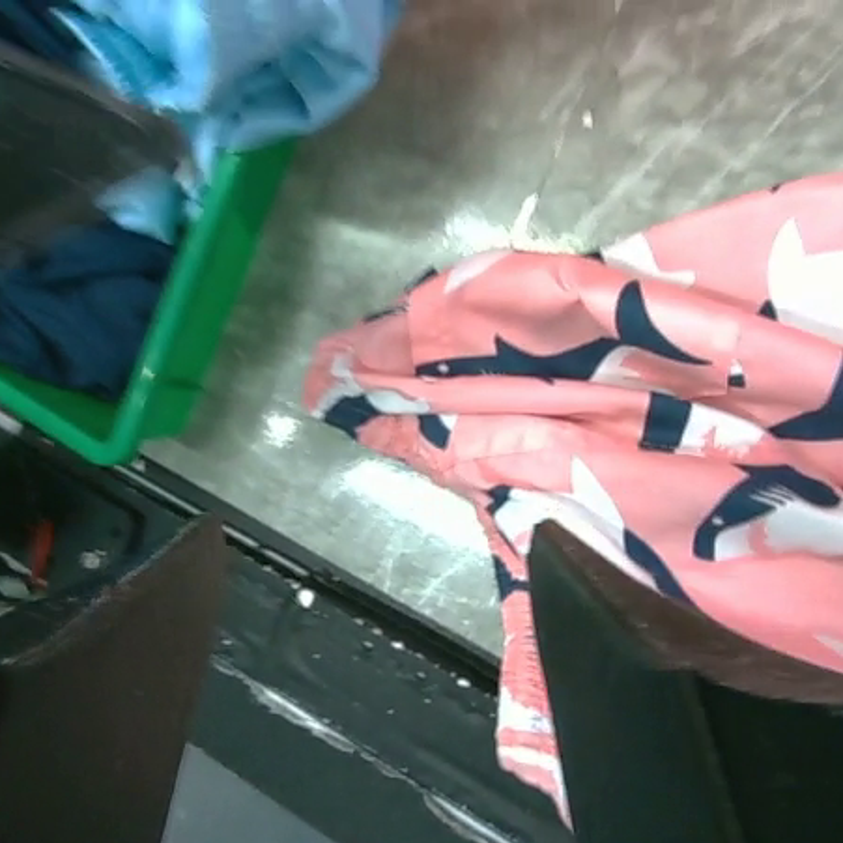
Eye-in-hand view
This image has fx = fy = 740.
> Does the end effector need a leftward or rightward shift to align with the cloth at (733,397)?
right
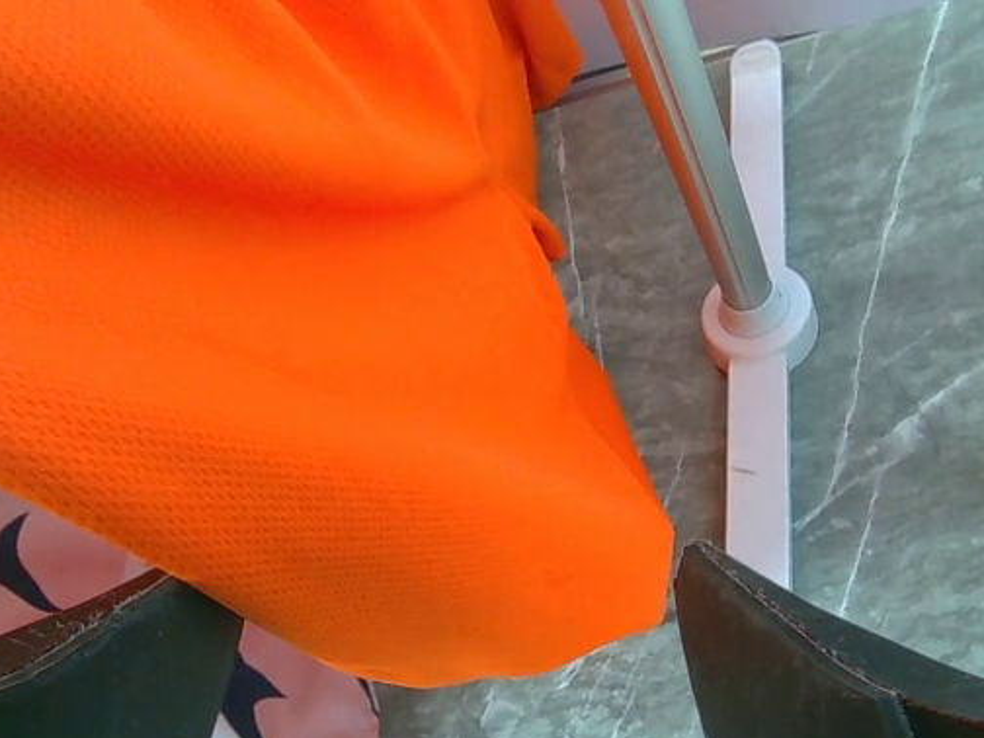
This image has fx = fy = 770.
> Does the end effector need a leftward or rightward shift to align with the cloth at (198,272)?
left
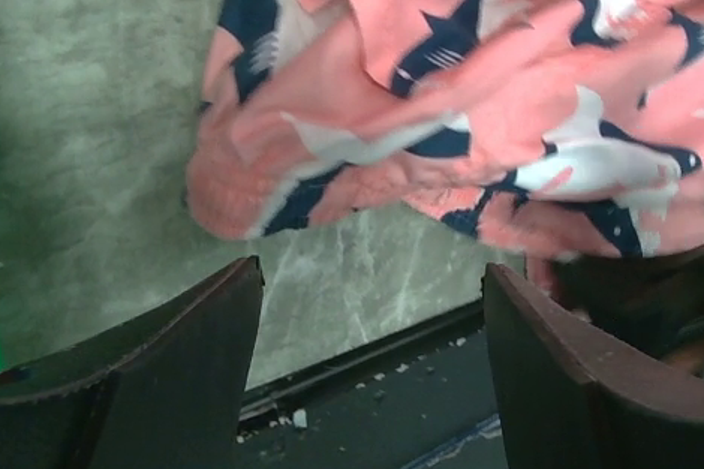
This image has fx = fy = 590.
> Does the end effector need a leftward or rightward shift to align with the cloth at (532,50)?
right
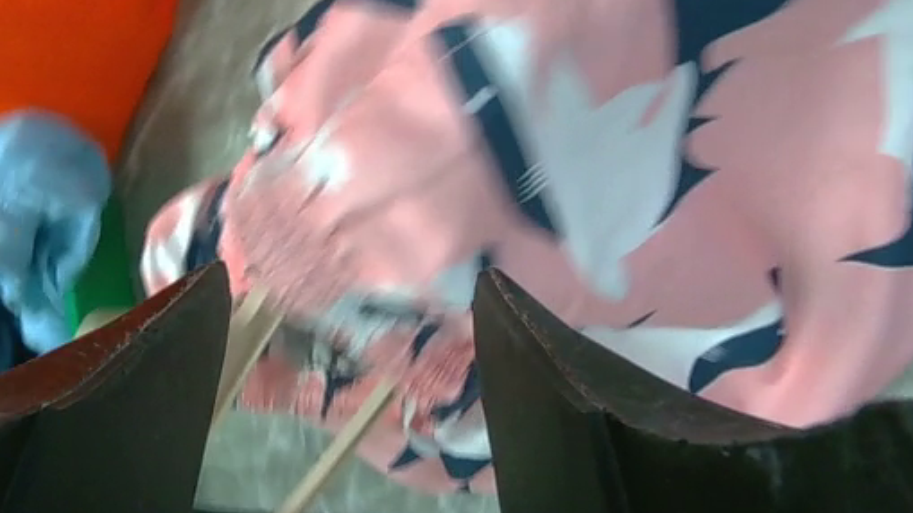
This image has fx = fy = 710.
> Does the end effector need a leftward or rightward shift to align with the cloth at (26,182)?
left
